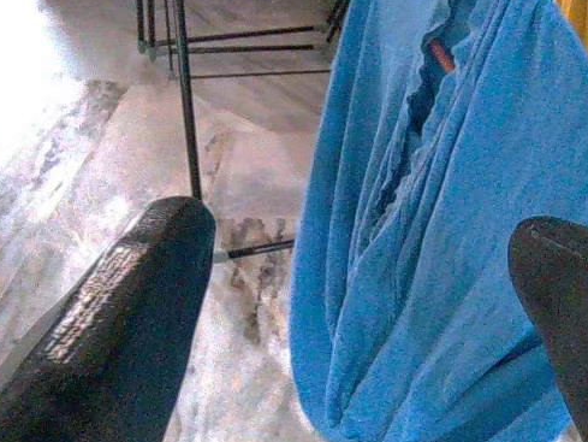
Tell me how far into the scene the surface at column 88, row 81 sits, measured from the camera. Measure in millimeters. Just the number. 1236
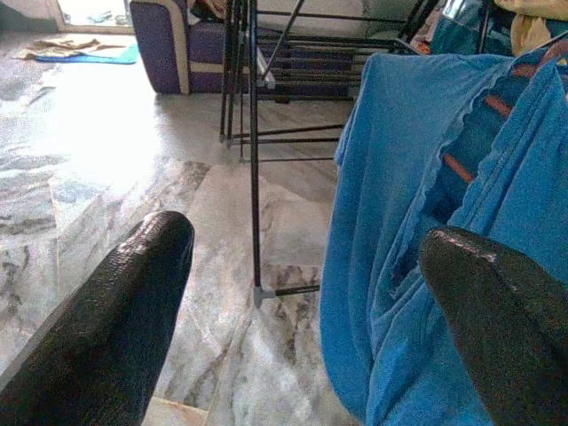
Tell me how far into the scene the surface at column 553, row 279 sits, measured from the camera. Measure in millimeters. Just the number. 67
